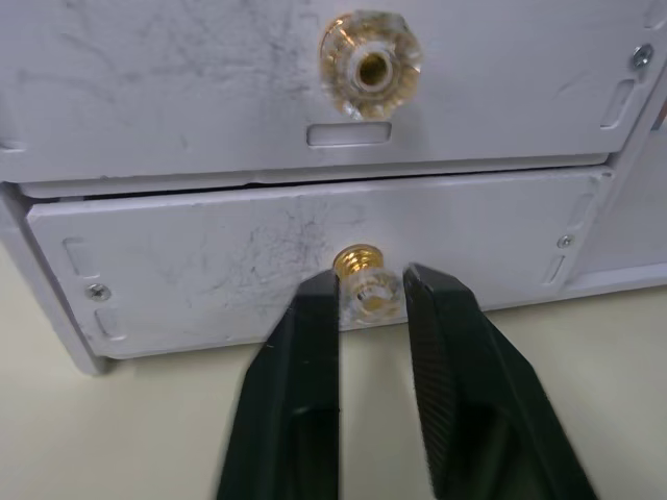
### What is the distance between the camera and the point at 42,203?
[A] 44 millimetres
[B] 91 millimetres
[B]

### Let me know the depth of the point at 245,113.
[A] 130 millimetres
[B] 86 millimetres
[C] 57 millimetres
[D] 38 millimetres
[B]

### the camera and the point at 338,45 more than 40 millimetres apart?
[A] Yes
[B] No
[A]

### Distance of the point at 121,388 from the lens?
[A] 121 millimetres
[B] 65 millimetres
[A]

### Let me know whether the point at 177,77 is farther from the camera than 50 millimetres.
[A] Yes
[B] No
[A]

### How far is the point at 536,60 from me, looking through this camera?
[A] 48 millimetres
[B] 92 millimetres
[B]

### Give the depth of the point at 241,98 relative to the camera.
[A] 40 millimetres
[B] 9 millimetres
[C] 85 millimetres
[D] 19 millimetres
[C]

